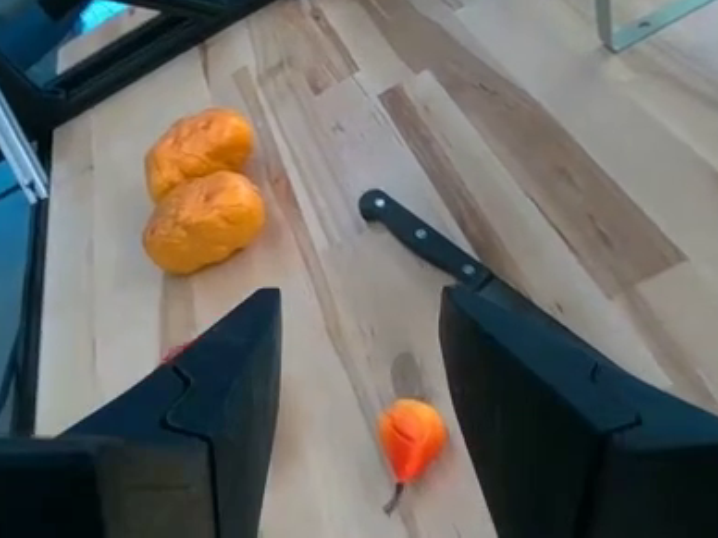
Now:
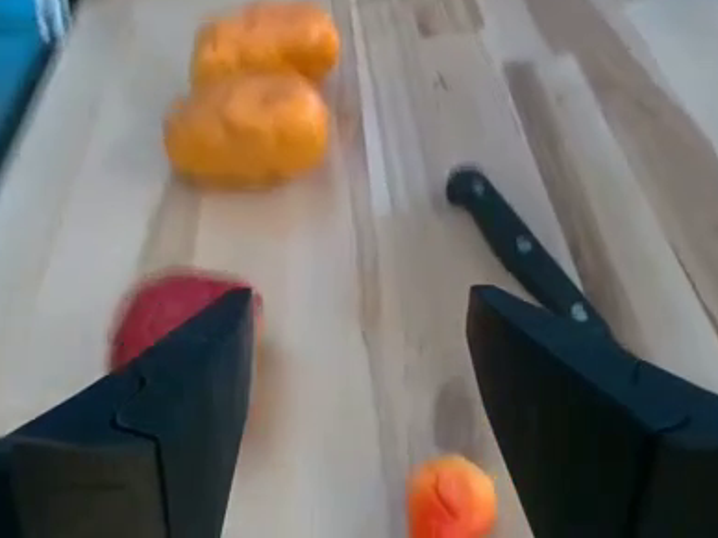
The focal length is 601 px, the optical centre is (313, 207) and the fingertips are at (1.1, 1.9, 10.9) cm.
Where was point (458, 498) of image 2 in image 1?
[412, 427]
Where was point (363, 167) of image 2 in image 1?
[299, 216]
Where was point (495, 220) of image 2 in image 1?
[398, 222]
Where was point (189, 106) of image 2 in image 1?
[156, 222]
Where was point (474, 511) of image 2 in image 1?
[423, 432]
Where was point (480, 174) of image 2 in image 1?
[378, 191]
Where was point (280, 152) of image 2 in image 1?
[230, 232]
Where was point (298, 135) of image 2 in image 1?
[238, 216]
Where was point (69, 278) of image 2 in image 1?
[115, 377]
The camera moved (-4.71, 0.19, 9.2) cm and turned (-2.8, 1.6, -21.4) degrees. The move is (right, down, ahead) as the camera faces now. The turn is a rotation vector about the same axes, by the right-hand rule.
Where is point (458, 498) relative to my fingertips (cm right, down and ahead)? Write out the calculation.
Same point in image 1: (412, 427)
Lens distortion: small
Corrected for the turn = (412, 427) rotated by (2.8, -1.6, 21.4) degrees = (314, 412)
Parallax in x = 314 - 458 = -144 px
Pixels from centre = 314 - 313 = 1 px
Depth = (focal length × move right - pixels from centre × move ahead) / parallax = (601 × (-4.71) - 1 × 9.2) / (-144) = (-2830.71 - 9.2) / (-144) = -2839.91 / (-144) = 19.7 cm
Right of the camera = (x - centre x) × depth / focal length = (458 - 313) × 19.7 / 601 = 4.8 cm
Down from the camera = (y - centre y) × depth / focal length = (498 - 207) × 19.7 / 601 = 9.5 cm
Offset = (right, down, depth) - fingertips = (4.8, 9.5, 19.7) - (1.1, 1.9, 10.9) = (3.7, 7.6, 8.8) cm
Between the fingers? no
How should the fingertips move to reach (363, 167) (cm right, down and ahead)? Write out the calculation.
Same point in image 1: (299, 216)
Lens distortion: small
Corrected for the turn = (299, 216) rotated by (2.8, -1.6, 21.4) degrees = (286, 178)
Parallax in x = 286 - 363 = -77 px
Pixels from centre = 286 - 313 = -27 px
Depth = (focal length × move right - pixels from centre × move ahead) / parallax = (601 × (-4.71) - (-27) × 9.2) / (-77) = (-2830.71 - (-248.4)) / (-77) = -2582.31 / (-77) = 33.5 cm
Right of the camera = (x - centre x) × depth / focal length = (363 - 313) × 33.5 / 601 = 2.8 cm
Down from the camera = (y - centre y) × depth / focal length = (167 - 207) × 33.5 / 601 = -2.2 cm
Offset = (right, down, depth) - fingertips = (2.8, -2.2, 33.5) - (1.1, 1.9, 10.9) = (1.7, -4.1, 22.6) cm
Between the fingers? no
